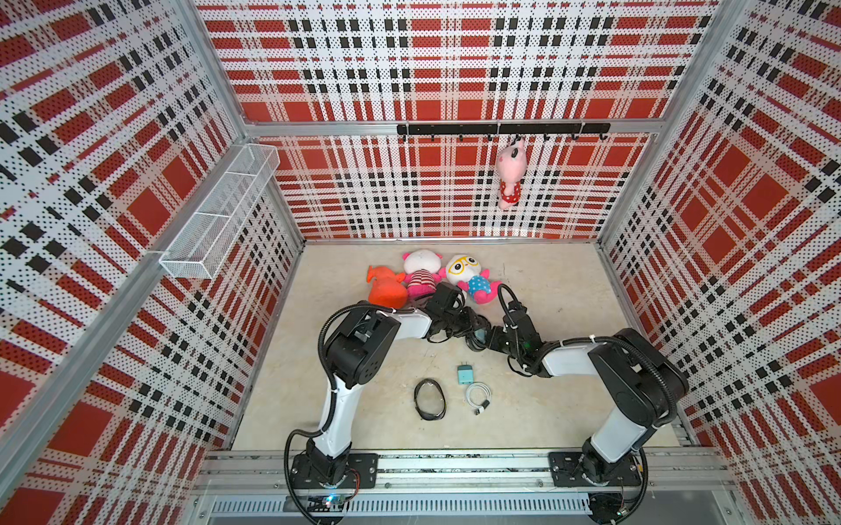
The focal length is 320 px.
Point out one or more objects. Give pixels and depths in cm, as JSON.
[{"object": "teal charger bottom", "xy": [465, 373], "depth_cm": 88.2}, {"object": "white coiled cable", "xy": [479, 409], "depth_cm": 82.8}]
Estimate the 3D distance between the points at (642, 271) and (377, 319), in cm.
90.8
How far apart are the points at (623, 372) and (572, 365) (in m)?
0.129
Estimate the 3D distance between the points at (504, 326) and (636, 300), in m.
0.596
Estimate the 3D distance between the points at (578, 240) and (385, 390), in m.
0.918
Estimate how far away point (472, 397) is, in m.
0.857
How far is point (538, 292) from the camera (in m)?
1.083
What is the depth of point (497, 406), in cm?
84.9
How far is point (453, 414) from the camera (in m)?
0.835
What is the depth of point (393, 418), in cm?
82.9
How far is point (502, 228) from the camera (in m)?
1.274
